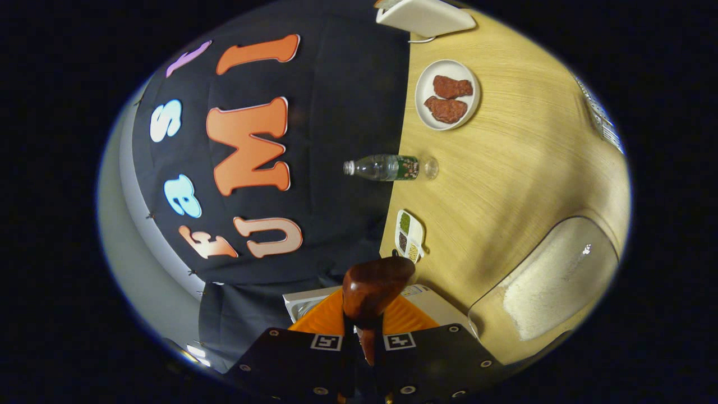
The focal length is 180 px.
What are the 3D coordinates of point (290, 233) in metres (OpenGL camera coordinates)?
(-0.332, -0.150, -0.799)

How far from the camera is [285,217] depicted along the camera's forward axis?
0.733 metres

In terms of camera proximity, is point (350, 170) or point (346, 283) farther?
point (350, 170)

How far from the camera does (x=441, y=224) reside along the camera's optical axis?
42.0 centimetres

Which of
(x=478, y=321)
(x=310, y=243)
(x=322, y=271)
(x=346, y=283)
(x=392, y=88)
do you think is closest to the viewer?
(x=346, y=283)

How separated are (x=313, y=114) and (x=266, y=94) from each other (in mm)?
191

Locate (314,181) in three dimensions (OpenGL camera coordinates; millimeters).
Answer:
(-173, 106, -667)

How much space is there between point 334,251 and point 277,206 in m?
0.451

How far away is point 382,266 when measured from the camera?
0.072m

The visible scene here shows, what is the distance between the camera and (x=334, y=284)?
3.255ft

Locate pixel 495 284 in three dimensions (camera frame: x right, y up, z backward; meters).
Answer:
(0.250, -0.165, -0.230)

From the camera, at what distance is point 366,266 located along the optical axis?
7.3 cm

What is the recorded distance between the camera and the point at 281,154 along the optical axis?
1.844ft

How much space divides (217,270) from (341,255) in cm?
85.0

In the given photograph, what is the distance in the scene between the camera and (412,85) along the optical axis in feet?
1.404

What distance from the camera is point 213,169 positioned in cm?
50.7

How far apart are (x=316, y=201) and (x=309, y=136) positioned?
0.987ft

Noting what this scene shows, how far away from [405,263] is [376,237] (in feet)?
3.110

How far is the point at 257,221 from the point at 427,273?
712 millimetres

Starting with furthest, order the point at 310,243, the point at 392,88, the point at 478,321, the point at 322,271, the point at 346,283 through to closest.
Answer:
the point at 322,271
the point at 310,243
the point at 392,88
the point at 478,321
the point at 346,283

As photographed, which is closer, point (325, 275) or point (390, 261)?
point (390, 261)

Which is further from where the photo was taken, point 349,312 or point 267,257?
point 267,257

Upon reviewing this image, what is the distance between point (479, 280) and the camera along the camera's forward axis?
27.4 cm
